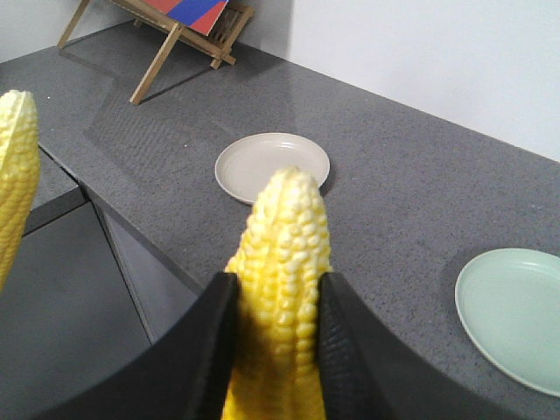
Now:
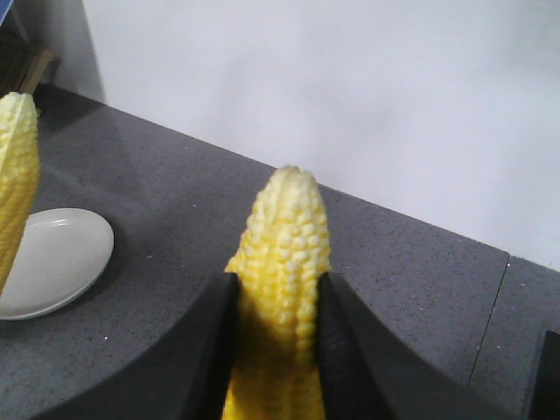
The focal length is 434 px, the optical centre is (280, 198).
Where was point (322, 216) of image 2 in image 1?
moved
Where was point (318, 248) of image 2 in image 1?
moved
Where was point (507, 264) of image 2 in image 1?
out of view
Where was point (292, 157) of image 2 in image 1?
[475, 114]
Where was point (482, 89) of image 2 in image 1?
out of view
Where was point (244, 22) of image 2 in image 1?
out of view
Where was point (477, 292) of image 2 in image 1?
out of view
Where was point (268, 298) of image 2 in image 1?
moved
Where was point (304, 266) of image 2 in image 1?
moved
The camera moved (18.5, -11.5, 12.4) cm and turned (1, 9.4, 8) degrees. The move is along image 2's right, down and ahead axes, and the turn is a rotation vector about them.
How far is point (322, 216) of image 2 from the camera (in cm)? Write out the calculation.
In image 1: it moved, so can't triangulate
Estimated depth ≈ 11.6 cm
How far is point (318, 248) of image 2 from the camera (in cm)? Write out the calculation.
In image 1: it moved, so can't triangulate
Estimated depth ≈ 11.2 cm
